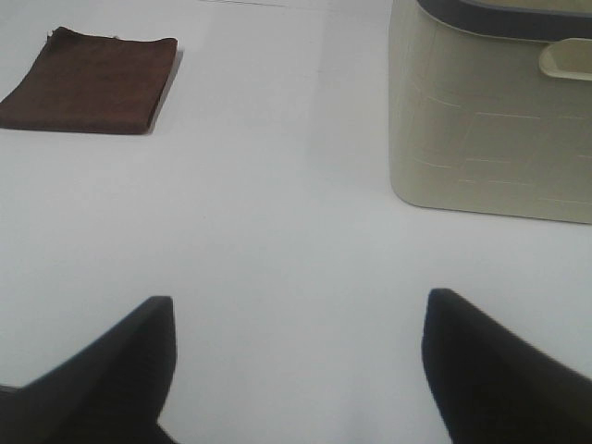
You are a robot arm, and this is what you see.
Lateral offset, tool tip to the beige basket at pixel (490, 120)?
Right: 15.2 centimetres.
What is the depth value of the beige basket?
35.3 centimetres.
